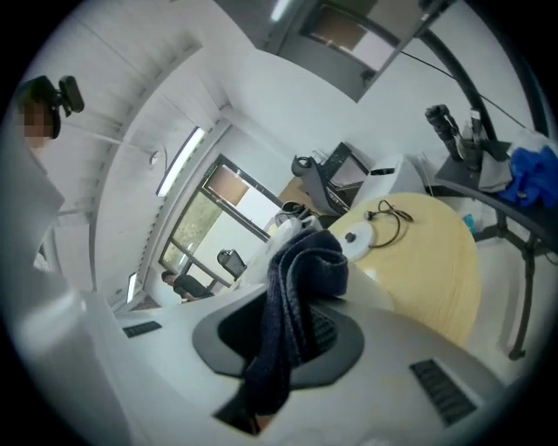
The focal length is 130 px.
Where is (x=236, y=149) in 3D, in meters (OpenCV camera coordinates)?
(-0.903, -1.421, 2.373)

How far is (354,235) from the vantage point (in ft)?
1.21

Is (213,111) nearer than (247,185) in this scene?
Yes

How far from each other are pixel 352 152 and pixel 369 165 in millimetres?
207

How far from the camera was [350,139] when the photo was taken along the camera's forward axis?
101.2 cm

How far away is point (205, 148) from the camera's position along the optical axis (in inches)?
86.24

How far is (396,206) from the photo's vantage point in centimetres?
30.3

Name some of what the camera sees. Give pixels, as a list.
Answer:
- cloth (296, 292)

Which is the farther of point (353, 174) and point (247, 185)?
point (247, 185)

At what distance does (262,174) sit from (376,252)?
2.46m

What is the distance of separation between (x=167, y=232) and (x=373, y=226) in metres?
3.82

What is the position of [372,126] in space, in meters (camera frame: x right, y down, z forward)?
(0.667, -0.686, 0.727)

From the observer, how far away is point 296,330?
0.07 metres

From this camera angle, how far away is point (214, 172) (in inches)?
104.54

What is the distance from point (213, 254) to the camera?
115.59 inches

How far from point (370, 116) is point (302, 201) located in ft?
5.86

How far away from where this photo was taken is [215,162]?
8.559 feet
